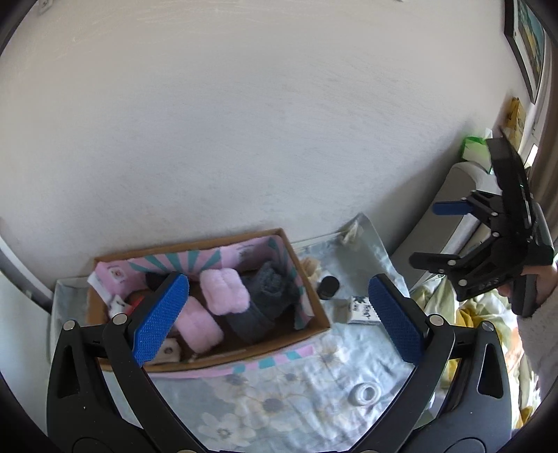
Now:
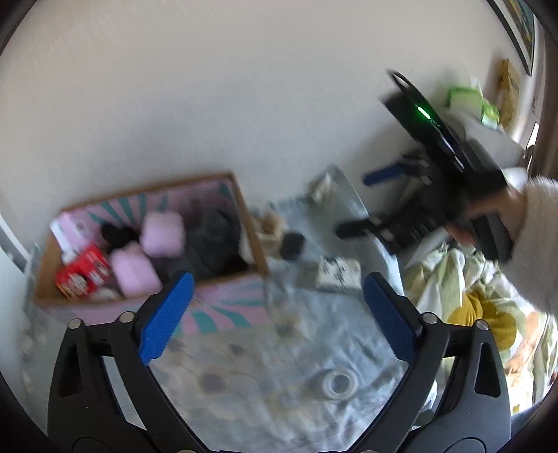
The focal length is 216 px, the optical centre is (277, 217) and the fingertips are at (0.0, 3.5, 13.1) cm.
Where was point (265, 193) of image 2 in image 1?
[301, 239]
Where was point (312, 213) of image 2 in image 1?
[340, 254]
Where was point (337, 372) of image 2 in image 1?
[366, 386]
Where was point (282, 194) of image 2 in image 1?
[316, 239]
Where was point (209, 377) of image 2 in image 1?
[269, 401]
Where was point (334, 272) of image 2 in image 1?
[362, 309]
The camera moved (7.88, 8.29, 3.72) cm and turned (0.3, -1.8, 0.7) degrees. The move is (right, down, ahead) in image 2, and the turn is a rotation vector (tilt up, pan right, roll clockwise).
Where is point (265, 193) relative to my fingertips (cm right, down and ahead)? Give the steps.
In image 1: (301, 239)
Lens distortion: small
Without the rotation = (301, 239) rotated by (-0.3, 1.8, -0.7) degrees = (308, 240)
Parallax in y = 240 − 193 = 47 px
Pixels from centre = 240 − 217 = 23 px
Depth = (focal length × move down − pixels from centre × move ahead) ÷ parallax = (216 × 8.29 − 23 × 3.72) ÷ 47 = (1790.64 − 85.56) ÷ 47 = 1705.08 ÷ 47 = 36.3 cm
Right of the camera ≈ -2.1 cm
Down from the camera ≈ -3.9 cm
From the fingertips = (right, down, depth) − fingertips = (-2.1, -3.9, 36.3) − (0.0, 3.5, 13.1) = (-2.1, -7.4, 23.2) cm
Between the fingers? no
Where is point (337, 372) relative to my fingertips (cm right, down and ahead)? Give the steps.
In image 1: (366, 386)
Lens distortion: too large to triangulate
Depth ≈ 19.6 cm
Right of the camera ≈ 7.0 cm
Down from the camera ≈ 18.2 cm
From the fingertips = (right, down, depth) − fingertips = (7.0, 18.2, 19.6) − (0.0, 3.5, 13.1) = (7.0, 14.7, 6.5) cm
Between the fingers? no
